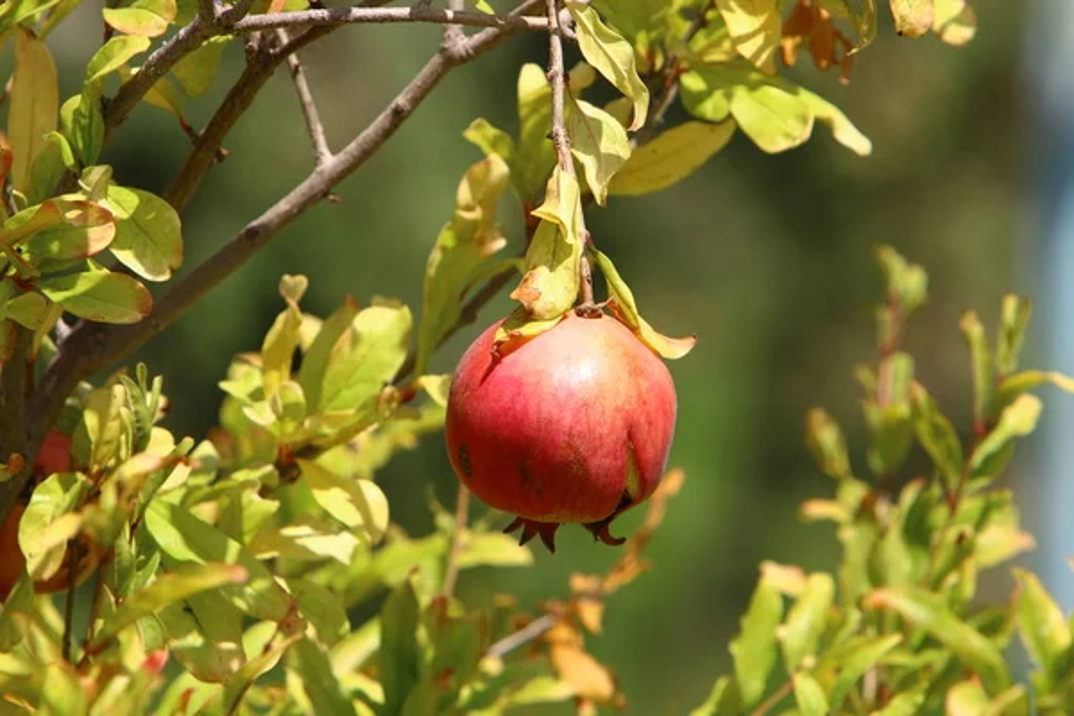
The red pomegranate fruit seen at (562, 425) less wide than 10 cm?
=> Yes.
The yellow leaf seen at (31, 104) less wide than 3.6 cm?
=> Yes.
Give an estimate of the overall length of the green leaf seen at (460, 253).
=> About 8.9 cm.
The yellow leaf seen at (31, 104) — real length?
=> About 5.7 cm.
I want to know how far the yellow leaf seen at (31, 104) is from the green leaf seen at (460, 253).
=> About 17.5 cm.
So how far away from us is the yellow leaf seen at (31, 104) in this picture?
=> About 83.7 cm.
